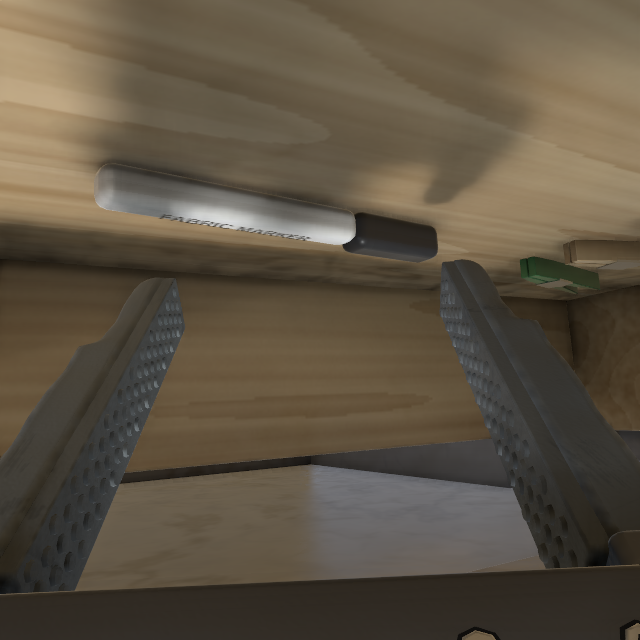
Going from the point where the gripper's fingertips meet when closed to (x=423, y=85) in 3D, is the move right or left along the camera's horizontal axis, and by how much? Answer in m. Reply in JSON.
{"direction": "right", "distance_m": 0.026}

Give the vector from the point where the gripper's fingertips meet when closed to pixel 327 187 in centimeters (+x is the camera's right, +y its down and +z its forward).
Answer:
(0.5, -3.6, 1.9)

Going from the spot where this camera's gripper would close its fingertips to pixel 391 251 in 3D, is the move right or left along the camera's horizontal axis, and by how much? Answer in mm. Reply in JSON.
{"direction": "right", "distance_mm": 30}

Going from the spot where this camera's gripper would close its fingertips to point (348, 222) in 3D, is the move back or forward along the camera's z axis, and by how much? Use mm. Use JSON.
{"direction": "forward", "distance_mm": 36}

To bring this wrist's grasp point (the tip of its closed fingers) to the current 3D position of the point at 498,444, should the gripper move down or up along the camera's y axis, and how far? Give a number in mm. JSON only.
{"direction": "down", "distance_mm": 32}

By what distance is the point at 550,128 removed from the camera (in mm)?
154

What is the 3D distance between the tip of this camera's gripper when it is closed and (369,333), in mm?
171

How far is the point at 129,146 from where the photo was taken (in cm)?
15.2

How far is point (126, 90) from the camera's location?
0.414 feet

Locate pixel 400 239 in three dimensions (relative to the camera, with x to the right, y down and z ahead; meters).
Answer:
(0.030, -0.030, 0.216)

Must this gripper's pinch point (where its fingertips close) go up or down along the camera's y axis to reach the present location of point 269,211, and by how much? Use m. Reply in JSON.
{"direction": "up", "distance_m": 0.028}

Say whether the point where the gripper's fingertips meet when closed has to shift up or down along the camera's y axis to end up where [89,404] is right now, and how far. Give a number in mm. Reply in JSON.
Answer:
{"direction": "down", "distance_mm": 23}

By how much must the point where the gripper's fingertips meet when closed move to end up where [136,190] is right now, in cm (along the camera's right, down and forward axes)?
(-4.8, -2.9, -0.7)

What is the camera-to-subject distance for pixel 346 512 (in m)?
0.431

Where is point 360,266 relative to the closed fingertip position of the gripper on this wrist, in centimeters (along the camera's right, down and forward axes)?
(2.4, -2.0, 12.5)

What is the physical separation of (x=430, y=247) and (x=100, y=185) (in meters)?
0.124

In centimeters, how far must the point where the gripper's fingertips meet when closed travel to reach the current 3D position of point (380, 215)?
6.2

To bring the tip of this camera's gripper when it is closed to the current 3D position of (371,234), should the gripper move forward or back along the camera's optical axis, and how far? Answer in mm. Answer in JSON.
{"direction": "forward", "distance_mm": 40}
